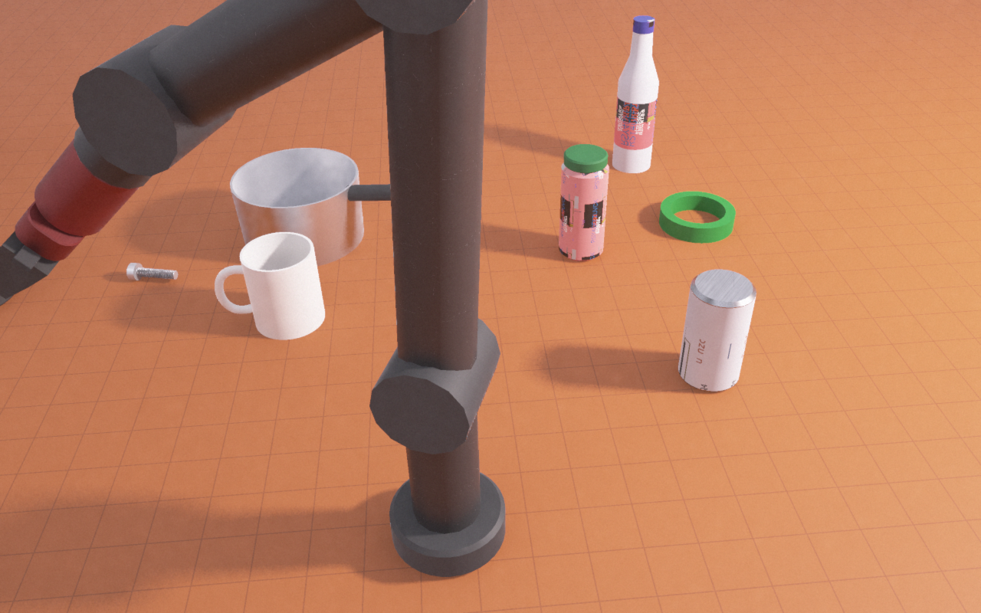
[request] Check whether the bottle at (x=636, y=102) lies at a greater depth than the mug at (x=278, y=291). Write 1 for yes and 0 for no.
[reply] 1
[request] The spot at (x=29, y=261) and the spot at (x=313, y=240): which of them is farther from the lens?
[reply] The spot at (x=313, y=240).
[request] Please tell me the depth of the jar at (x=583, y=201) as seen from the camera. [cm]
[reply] 106.2 centimetres.
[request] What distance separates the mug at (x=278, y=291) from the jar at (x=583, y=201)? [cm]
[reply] 39.1 centimetres.
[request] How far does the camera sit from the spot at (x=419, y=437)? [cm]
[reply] 64.2 centimetres.
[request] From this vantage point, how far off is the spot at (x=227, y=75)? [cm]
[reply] 53.2 centimetres.
